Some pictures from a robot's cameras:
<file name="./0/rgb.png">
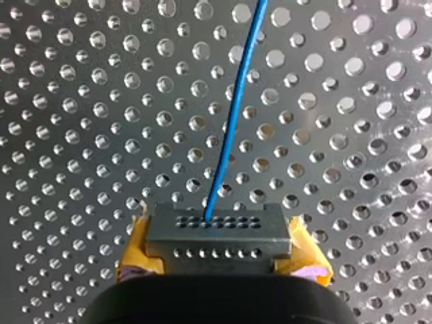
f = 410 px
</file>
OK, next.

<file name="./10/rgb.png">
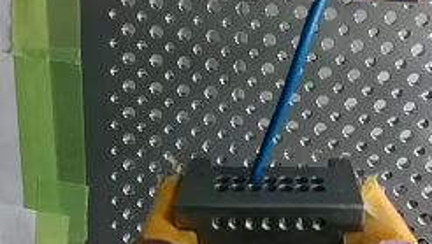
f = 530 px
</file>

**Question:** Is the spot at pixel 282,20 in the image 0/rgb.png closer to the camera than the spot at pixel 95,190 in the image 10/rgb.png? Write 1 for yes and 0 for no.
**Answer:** 1

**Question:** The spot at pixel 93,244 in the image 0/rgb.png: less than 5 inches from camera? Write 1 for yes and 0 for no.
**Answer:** 0

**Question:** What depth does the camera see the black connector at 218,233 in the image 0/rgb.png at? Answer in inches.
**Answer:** 5 inches

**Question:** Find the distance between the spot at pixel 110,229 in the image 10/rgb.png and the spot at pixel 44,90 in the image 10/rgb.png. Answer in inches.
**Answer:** 5 inches

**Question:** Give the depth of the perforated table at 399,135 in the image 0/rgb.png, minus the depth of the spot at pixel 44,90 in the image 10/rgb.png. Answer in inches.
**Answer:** -7 inches

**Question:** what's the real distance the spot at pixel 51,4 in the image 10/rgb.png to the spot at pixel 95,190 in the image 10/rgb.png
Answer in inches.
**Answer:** 6 inches

